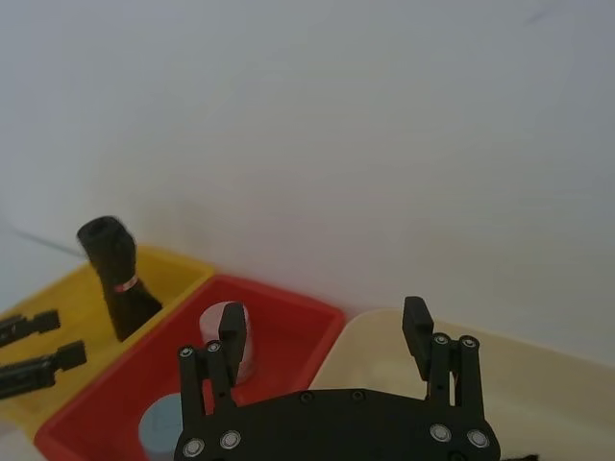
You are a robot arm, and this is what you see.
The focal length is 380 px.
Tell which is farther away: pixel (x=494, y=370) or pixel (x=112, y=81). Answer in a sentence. Of the two, pixel (x=494, y=370) and pixel (x=112, y=81), the farther is pixel (x=112, y=81).
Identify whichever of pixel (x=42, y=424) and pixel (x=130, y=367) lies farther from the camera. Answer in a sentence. Depth comparison of pixel (x=42, y=424) and pixel (x=130, y=367): the farther is pixel (x=130, y=367).
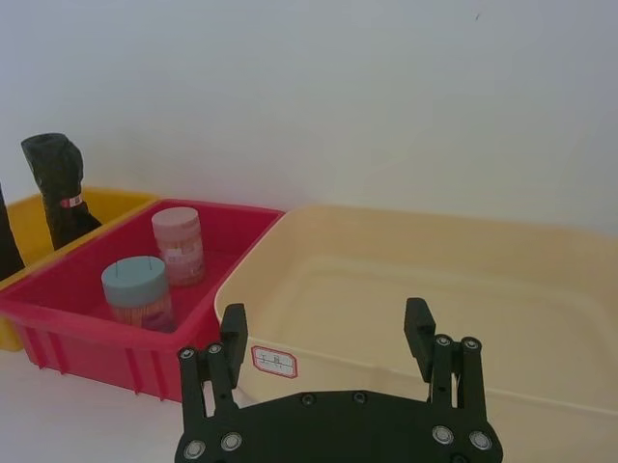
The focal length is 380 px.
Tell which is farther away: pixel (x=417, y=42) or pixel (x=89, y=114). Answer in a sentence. Of the two, pixel (x=417, y=42) and pixel (x=89, y=114), the farther is pixel (x=89, y=114).
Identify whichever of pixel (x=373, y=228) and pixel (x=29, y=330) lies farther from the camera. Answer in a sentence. Depth comparison of pixel (x=373, y=228) and pixel (x=29, y=330): the farther is pixel (x=373, y=228).
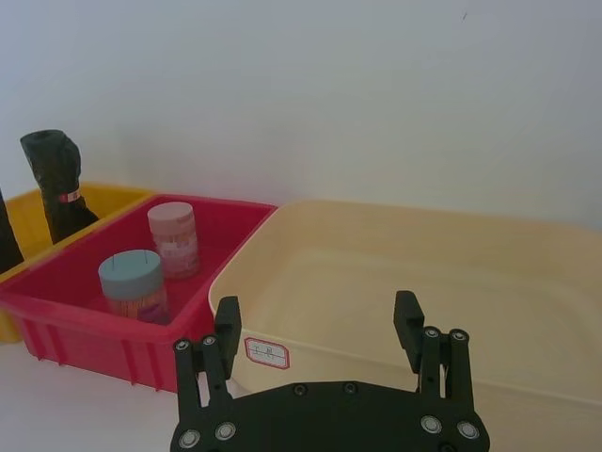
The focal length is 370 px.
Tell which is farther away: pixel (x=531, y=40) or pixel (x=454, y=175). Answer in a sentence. Of the two, pixel (x=531, y=40) and pixel (x=454, y=175), the farther is pixel (x=454, y=175).
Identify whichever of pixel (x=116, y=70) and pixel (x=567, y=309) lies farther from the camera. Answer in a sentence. Depth comparison of pixel (x=116, y=70) and pixel (x=567, y=309): the farther is pixel (x=116, y=70).
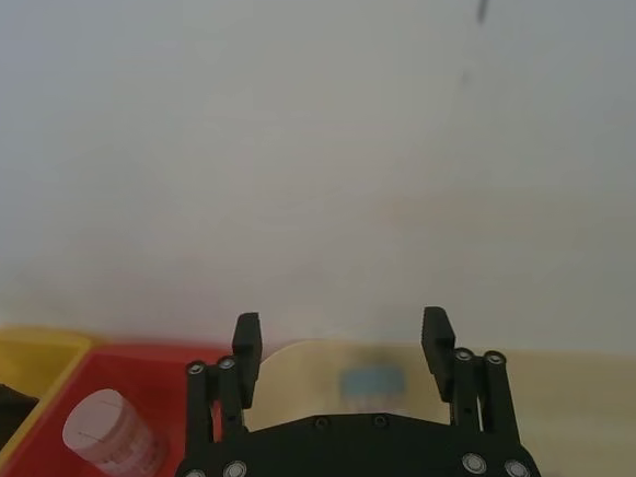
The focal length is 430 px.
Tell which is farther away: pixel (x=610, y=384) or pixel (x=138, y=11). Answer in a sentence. Of the two, pixel (x=610, y=384) and pixel (x=138, y=11), the farther is pixel (x=610, y=384).
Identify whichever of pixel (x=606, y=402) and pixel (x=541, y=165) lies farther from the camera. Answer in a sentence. Depth comparison of pixel (x=606, y=402) and pixel (x=541, y=165): the farther is pixel (x=606, y=402).
